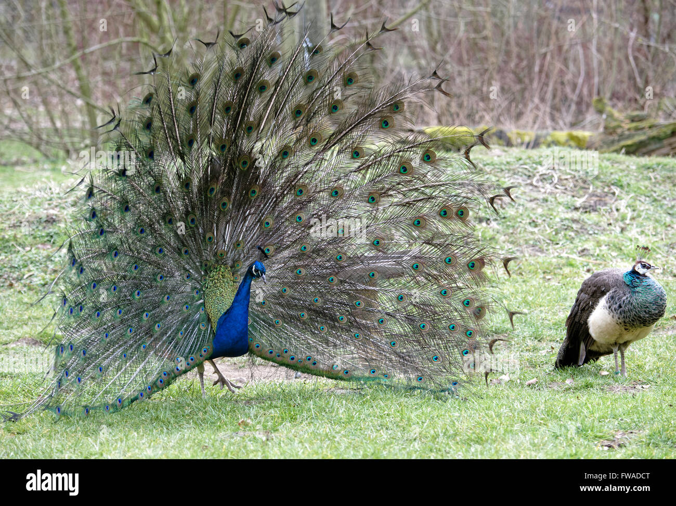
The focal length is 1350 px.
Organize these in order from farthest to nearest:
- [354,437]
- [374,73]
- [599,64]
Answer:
[599,64] > [374,73] > [354,437]

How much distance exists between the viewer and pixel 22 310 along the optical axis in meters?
16.1

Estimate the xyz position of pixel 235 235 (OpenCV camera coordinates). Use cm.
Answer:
(-79, -14, 1039)

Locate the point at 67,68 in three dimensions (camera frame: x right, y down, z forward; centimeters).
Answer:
(-675, -460, 3375)

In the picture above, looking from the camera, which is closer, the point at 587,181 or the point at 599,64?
the point at 587,181

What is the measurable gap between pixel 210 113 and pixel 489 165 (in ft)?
41.3

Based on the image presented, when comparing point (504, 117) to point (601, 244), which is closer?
point (601, 244)

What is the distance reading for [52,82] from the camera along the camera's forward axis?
26.0 meters

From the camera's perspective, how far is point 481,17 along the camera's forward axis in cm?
3203

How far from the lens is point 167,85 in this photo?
32.2ft

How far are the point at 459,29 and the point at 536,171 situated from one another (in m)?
10.5

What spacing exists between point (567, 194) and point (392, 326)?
1129cm

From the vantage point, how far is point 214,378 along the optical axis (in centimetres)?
1300

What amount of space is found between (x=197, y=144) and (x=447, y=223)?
1.96 m

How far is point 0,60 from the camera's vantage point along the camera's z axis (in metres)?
35.5

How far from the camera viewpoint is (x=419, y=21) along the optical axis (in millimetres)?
33750

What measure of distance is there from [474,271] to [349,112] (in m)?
1.51

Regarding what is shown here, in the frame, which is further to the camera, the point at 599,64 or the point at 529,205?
the point at 599,64

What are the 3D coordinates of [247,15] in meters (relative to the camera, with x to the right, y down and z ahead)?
(-2.06, -5.41, 30.78)

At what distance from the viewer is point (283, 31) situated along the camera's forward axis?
1032 cm

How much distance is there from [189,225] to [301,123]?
114cm

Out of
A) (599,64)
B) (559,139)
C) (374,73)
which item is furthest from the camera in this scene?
(599,64)

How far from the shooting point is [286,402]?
1052 cm
